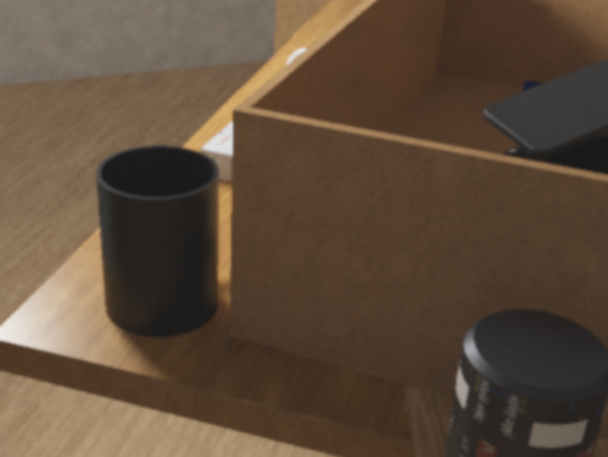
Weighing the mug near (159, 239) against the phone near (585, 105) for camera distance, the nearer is the mug.
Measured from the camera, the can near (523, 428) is 17.2 in away.
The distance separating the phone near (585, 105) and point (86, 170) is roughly 87.8 in.
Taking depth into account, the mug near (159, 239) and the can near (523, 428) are 10.5 in apart.
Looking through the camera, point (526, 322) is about 18.7 in away.
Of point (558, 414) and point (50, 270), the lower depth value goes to point (558, 414).
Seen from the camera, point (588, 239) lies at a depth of 19.9 in.
